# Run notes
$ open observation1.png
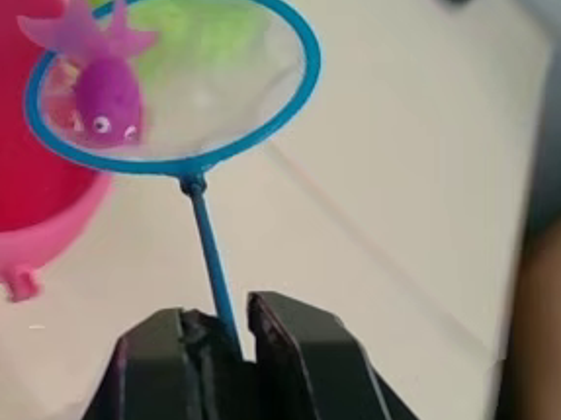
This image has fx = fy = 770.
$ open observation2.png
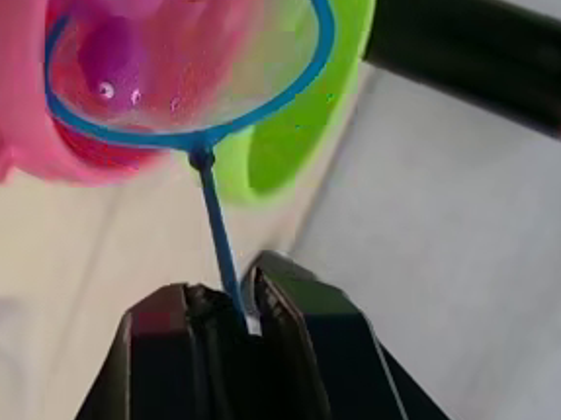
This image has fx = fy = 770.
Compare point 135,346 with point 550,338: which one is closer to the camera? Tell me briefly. Point 135,346, it seems.
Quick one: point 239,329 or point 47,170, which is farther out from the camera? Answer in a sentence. Point 47,170 lies farther out.
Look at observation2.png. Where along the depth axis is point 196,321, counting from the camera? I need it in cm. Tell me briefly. 7.8 centimetres, roughly.
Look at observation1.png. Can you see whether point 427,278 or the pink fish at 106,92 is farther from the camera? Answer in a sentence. Point 427,278 is more distant.
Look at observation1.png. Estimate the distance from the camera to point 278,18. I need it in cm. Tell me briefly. Looks like 20.6 centimetres.
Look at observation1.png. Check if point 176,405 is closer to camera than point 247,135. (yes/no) yes
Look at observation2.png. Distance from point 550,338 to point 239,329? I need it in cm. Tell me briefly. Looks like 74.5 centimetres.
